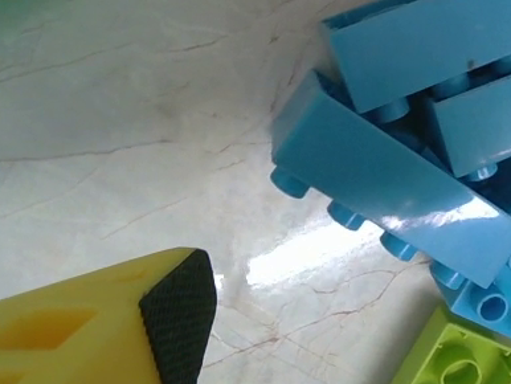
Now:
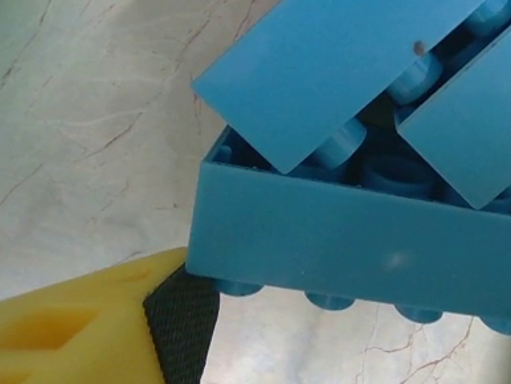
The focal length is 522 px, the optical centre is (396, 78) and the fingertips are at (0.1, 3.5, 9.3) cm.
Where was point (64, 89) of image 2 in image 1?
out of view
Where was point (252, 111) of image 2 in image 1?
[358, 66]
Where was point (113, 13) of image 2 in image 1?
out of view
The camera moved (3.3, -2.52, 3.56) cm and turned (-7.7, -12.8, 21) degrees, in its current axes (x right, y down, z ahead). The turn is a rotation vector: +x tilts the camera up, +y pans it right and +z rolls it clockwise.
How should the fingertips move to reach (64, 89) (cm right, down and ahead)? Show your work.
In image 1: out of view, so can't triangulate
Depth ≈ 10.1 cm
Right of the camera = (x - centre x) * depth / focal length = (64 - 396) * 10.1 / 522 = -6.4 cm
Down from the camera = (y - centre y) * depth / focal length = (89 - 78) * 10.1 / 522 = 0.2 cm
From the fingertips = (right, down, depth) - fingertips = (-6.4, 0.2, 10.1) - (0.1, 3.5, 9.3) = (-6.5, -3.3, 0.8) cm
Between the fingers? no
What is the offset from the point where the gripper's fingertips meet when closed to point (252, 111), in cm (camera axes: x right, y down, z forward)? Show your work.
In image 1: (358, 66)
Lens distortion: small
With the camera's turn undone = (358, 66) rotated by (7.7, 12.8, -21) degrees = (458, -11)
Disparity in x = 458 - 252 = 206 px
Pixels from centre = 458 - 396 = 62 px
Depth = (focal length * move right - pixels from centre * move ahead) / disparity = (522 * 3.3 - 62 * 3.56) / 206 = (1722.6 - 220.72) / 206 = 1501.88 / 206 = 7.3 cm
Right of the camera = (x - centre x) * depth / focal length = (252 - 396) * 7.3 / 522 = -2.0 cm
Down from the camera = (y - centre y) * depth / focal length = (111 - 78) * 7.3 / 522 = 0.5 cm
From the fingertips = (right, down, depth) - fingertips = (-2.0, 0.5, 7.3) - (0.1, 3.5, 9.3) = (-2.1, -3.0, -2.0) cm
Between the fingers? no
